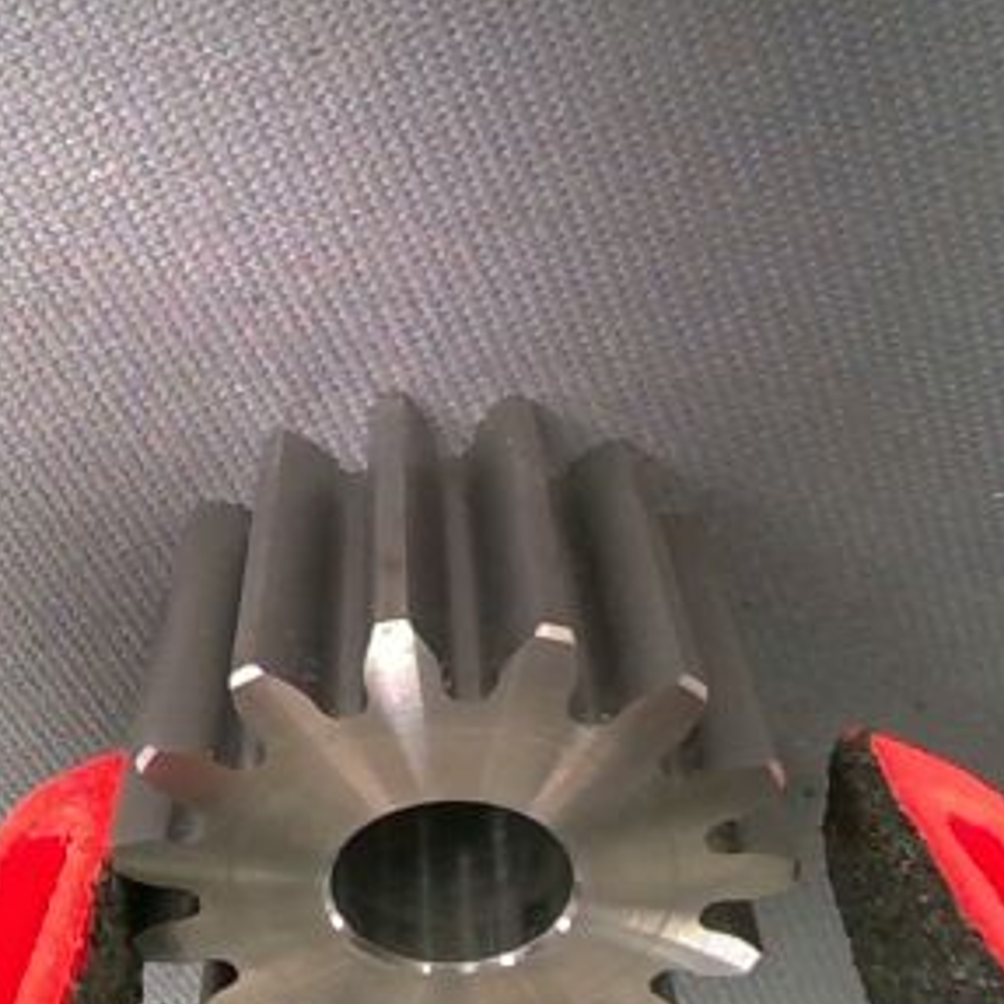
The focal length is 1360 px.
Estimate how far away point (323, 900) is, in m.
0.083
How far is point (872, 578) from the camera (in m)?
0.102
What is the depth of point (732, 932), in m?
0.087
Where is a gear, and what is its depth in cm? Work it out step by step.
Pixel: (456, 764)
Opposite edges: (118, 855), (736, 649)
Size in pixels = sqrt((736 - 118)^2 + (855 - 649)^2) = 651 px
True size ≈ 4.0 cm
Depth = focal length * true size / size in pixels = 1360 * 4.0 / 651 = 8.4 cm
